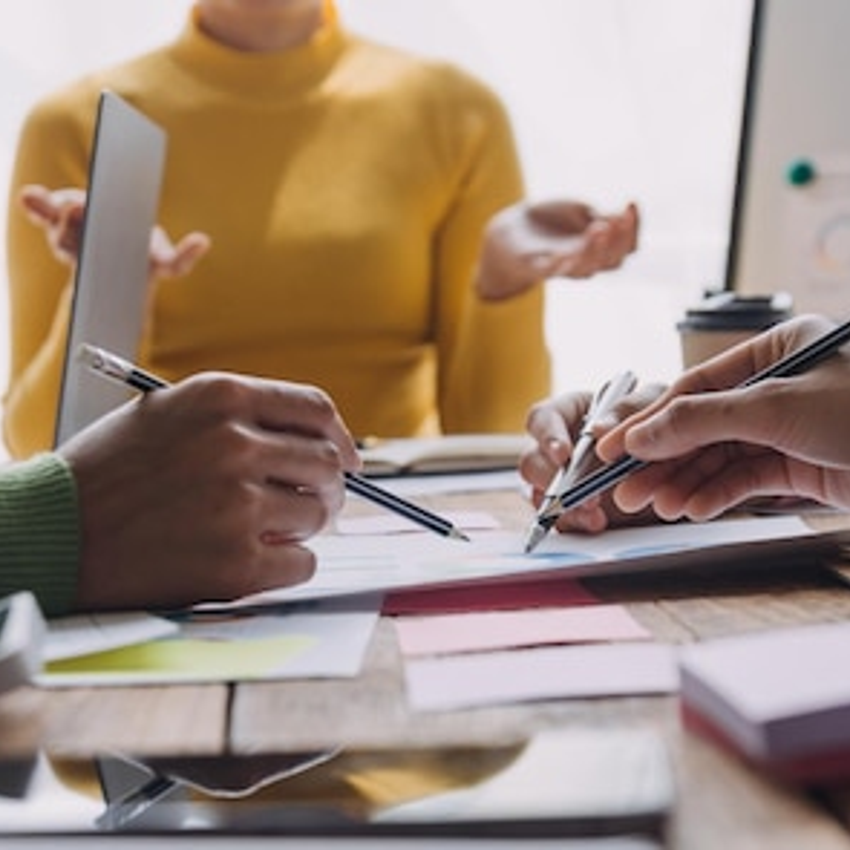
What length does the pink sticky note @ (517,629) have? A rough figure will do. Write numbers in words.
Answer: nine centimetres
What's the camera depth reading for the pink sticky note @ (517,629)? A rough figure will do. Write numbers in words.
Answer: seventy-five centimetres
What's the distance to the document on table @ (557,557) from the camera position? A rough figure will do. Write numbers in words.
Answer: eighty-seven centimetres
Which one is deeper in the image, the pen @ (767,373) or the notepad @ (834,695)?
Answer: the pen
